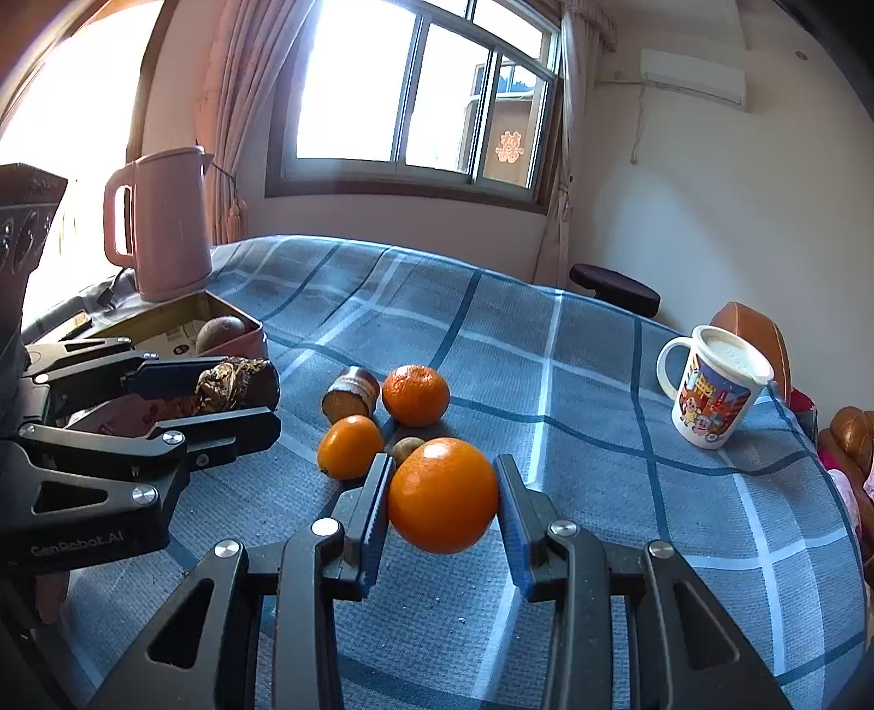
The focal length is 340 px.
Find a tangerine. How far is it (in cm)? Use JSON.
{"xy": [350, 444], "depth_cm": 17.4}
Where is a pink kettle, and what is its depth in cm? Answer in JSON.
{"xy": [171, 262], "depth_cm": 34.8}
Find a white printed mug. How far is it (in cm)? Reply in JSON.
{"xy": [726, 373], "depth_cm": 20.7}
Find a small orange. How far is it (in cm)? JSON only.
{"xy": [444, 489], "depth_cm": 9.4}
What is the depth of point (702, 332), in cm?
25.2
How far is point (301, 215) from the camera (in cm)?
109.8
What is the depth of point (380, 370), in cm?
28.8
